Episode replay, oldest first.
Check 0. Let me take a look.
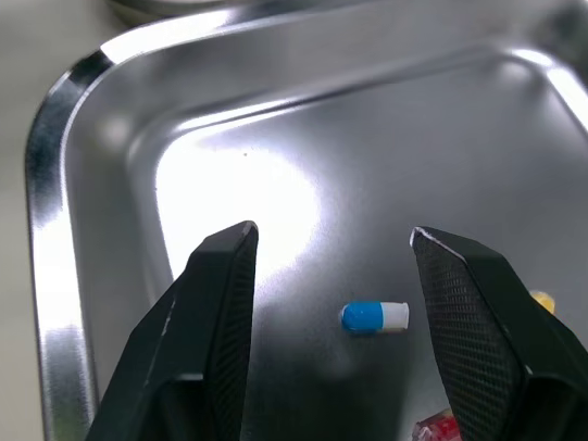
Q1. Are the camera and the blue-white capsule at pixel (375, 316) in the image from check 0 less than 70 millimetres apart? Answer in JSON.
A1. {"estimate": false}

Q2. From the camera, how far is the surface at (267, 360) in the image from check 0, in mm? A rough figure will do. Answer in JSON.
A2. {"estimate_mm": 120}

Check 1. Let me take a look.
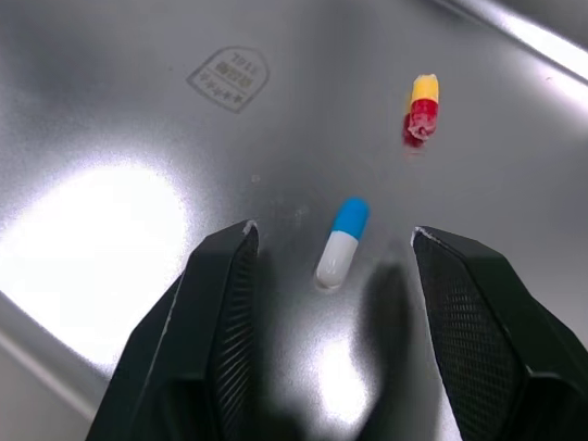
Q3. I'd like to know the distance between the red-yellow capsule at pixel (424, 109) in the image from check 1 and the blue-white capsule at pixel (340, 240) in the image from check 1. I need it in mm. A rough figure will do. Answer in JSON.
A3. {"estimate_mm": 48}

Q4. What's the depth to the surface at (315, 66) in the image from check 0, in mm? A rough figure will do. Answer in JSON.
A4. {"estimate_mm": 154}

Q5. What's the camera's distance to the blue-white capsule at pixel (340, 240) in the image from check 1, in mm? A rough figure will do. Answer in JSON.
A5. {"estimate_mm": 108}

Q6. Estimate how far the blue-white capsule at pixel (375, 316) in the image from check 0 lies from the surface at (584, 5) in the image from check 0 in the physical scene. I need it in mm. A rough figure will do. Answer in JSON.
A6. {"estimate_mm": 140}

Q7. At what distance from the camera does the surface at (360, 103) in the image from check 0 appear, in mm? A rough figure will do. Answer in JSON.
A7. {"estimate_mm": 156}

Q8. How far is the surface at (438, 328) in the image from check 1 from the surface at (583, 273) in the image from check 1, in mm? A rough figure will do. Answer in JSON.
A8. {"estimate_mm": 52}

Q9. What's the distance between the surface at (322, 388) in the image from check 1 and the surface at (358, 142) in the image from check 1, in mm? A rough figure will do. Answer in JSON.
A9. {"estimate_mm": 68}

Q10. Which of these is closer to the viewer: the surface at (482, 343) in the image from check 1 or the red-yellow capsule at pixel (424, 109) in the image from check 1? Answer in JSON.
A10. {"estimate": "surface at (482, 343) in the image from check 1"}

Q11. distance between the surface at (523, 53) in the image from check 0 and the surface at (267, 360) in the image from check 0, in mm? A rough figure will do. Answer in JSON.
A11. {"estimate_mm": 152}

